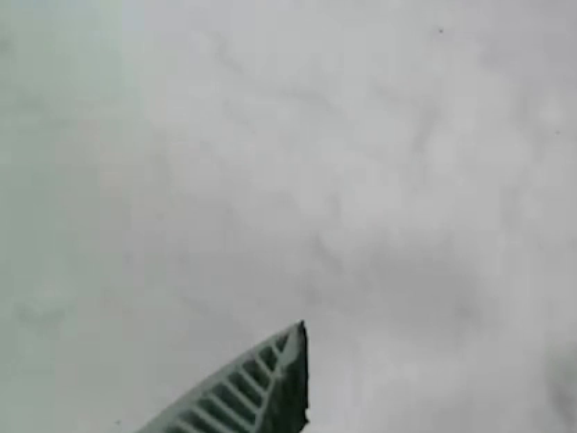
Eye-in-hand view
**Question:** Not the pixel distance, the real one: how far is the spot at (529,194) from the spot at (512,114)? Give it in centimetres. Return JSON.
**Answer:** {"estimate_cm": 2.1}

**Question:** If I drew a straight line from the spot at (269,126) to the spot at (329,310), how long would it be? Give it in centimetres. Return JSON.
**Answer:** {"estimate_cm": 5.0}

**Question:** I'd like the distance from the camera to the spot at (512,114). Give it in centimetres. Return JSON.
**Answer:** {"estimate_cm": 15.4}

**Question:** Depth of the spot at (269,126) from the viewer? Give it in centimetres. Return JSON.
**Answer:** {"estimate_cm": 16.5}

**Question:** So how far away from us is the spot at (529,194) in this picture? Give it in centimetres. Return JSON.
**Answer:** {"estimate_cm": 15.3}

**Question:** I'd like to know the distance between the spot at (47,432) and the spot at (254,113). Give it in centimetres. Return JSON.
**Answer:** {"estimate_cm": 10.1}

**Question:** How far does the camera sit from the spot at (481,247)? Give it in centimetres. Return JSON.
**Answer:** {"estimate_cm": 15.5}

